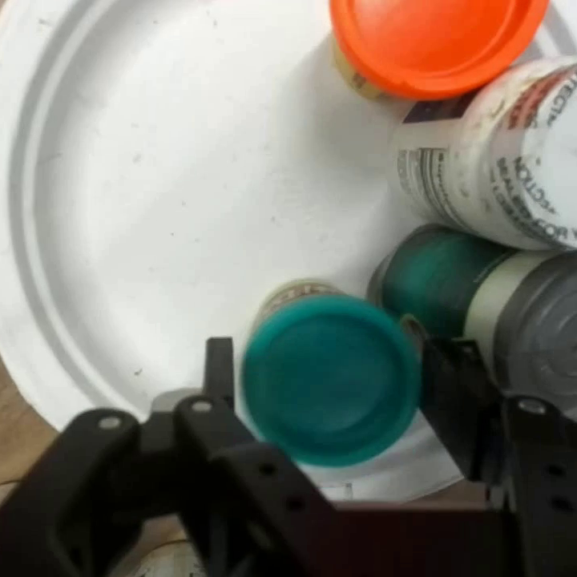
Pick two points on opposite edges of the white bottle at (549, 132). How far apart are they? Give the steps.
Physical span ≈ 4.1 cm
Opposite edges: (549, 60), (549, 247)
Apparent span = 247 - 60 = 187 px
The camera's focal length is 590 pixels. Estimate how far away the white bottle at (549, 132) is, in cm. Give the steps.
Depth = focal length * physical span / apparent span = 590 * 4.1 / 187 = 12.9 cm
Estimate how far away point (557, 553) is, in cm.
7.5
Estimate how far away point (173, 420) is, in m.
0.123
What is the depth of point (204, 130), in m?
0.196
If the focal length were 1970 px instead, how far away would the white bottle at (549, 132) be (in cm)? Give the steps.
Depth = focal length * physical span / apparent span = 1970 * 4.1 / 187 = 43.2 cm
